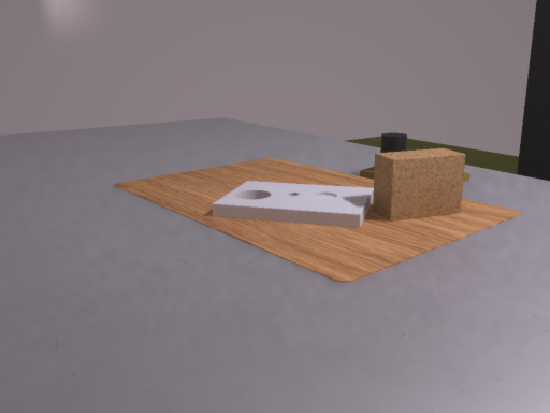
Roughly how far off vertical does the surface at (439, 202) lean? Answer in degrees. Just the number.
0
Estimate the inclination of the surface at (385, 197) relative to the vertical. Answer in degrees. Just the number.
0
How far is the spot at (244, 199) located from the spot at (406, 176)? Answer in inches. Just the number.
7.6
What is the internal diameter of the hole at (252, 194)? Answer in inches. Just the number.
1.8
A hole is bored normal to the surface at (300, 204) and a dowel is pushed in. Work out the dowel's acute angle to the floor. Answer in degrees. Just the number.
89
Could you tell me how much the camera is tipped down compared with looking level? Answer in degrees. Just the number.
16
